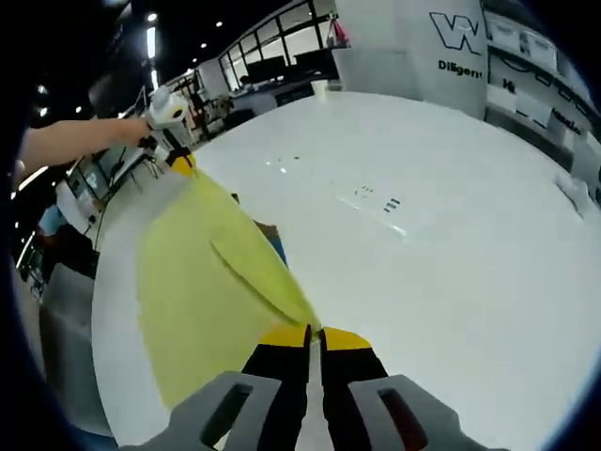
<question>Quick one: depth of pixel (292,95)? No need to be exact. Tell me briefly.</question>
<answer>Maybe 1760 millimeters.</answer>
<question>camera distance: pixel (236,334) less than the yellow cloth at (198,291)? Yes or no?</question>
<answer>Yes</answer>
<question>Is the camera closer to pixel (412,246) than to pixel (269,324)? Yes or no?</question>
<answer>No</answer>
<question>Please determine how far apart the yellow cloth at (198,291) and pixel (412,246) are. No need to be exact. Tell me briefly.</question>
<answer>approx 232 millimeters</answer>
